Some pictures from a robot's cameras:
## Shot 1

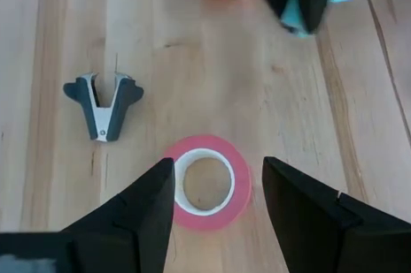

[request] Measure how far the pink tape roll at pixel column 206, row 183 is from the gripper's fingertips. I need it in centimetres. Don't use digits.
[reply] ten centimetres
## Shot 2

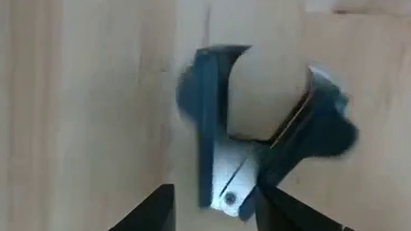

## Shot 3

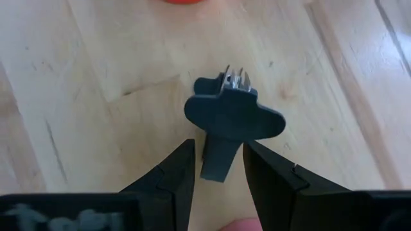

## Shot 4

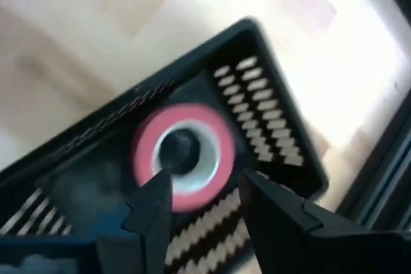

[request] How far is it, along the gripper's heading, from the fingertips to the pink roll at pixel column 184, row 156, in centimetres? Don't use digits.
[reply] six centimetres
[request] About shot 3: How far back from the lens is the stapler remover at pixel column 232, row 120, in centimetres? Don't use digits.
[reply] eight centimetres
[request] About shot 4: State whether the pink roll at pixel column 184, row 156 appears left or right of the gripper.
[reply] left
